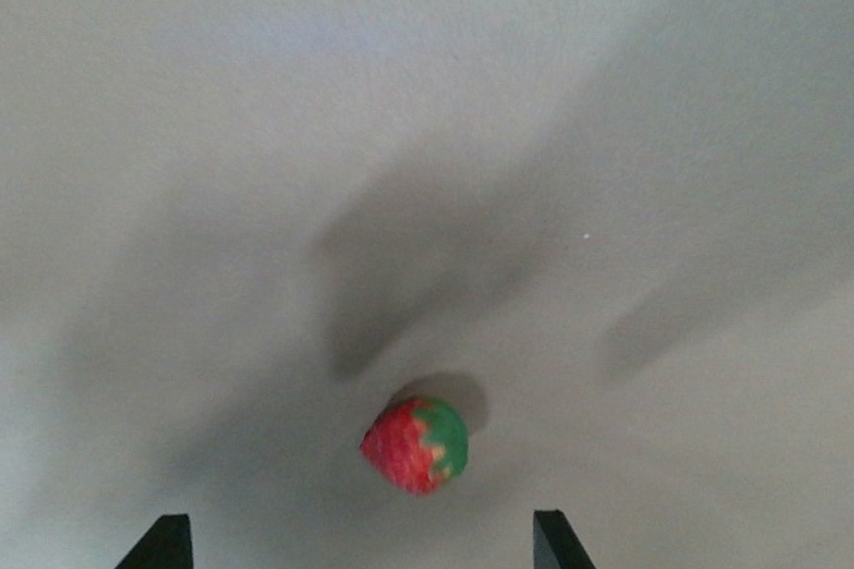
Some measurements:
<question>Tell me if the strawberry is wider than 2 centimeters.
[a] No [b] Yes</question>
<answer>[b]</answer>
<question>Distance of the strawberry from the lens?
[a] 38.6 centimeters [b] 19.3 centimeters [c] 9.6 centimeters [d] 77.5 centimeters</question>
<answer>[b]</answer>
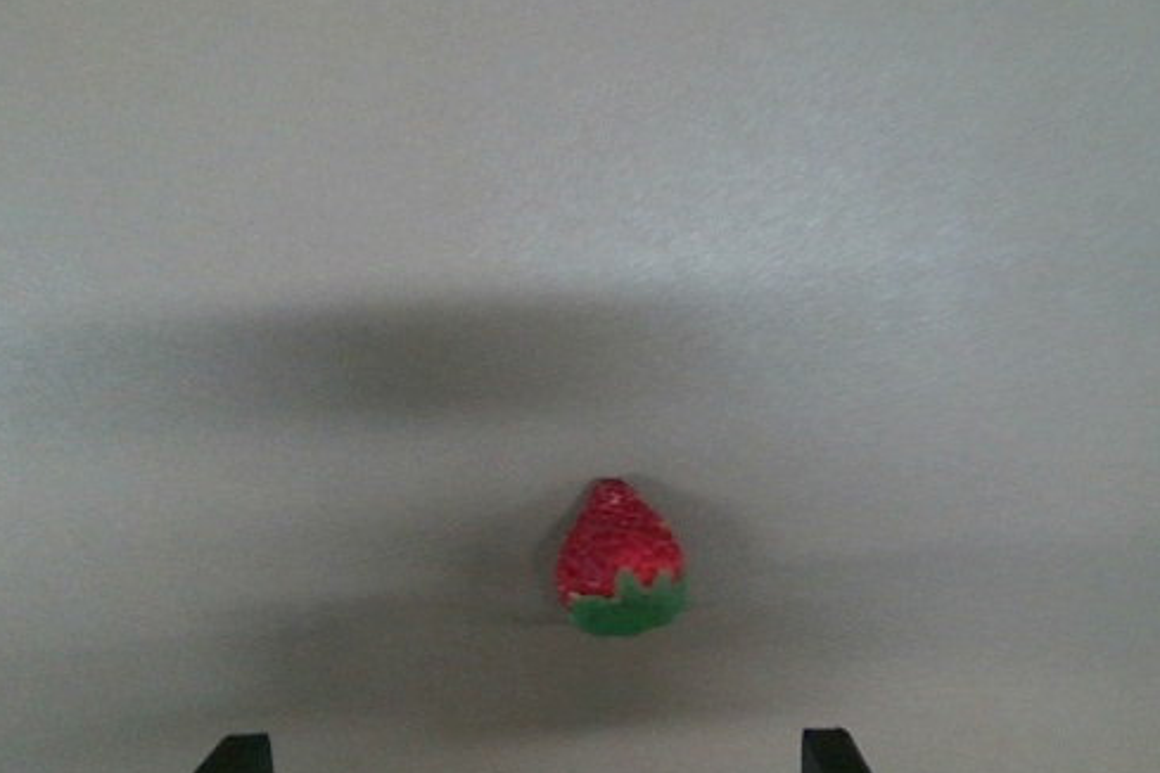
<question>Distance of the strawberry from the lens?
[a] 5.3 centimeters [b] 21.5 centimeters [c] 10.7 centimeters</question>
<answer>[b]</answer>
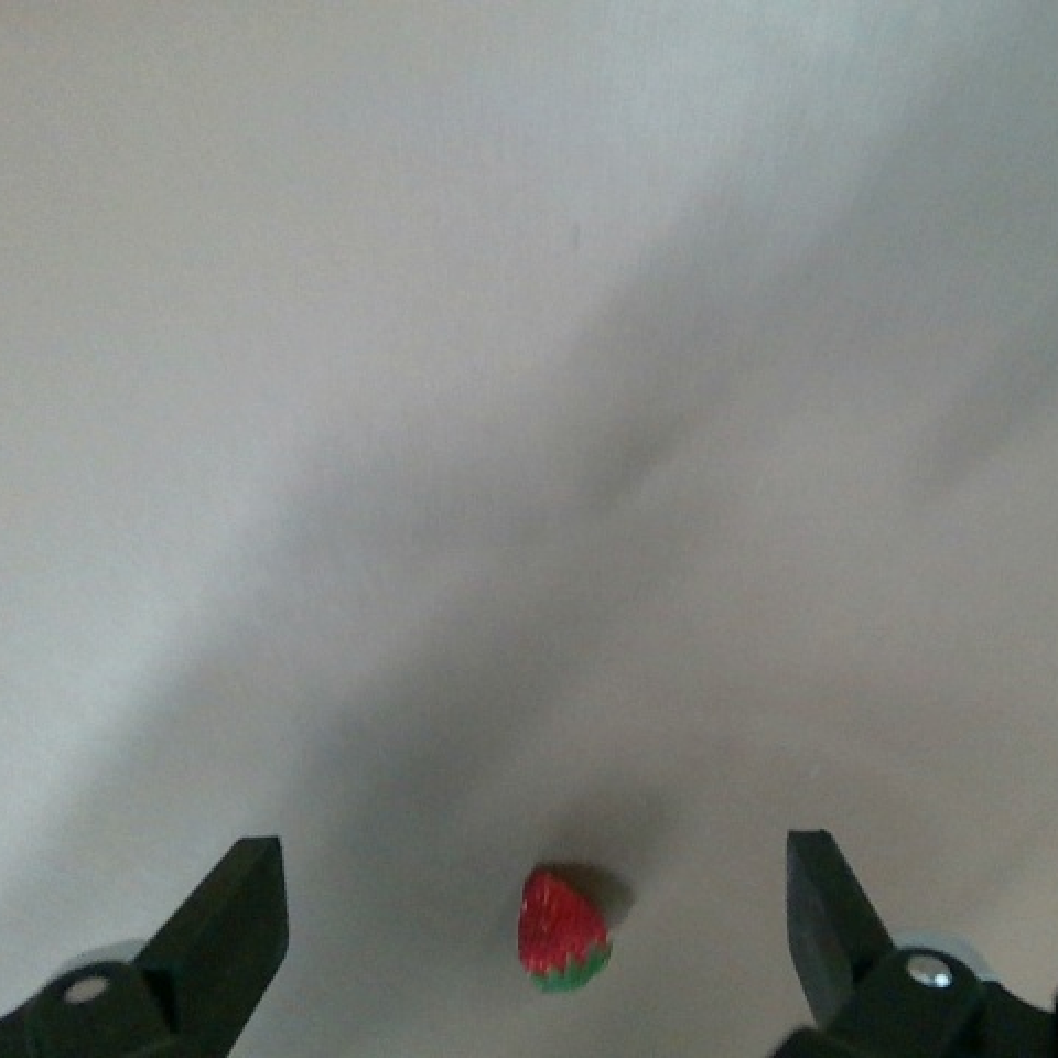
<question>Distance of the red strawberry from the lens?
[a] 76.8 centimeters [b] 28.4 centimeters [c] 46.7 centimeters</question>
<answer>[b]</answer>
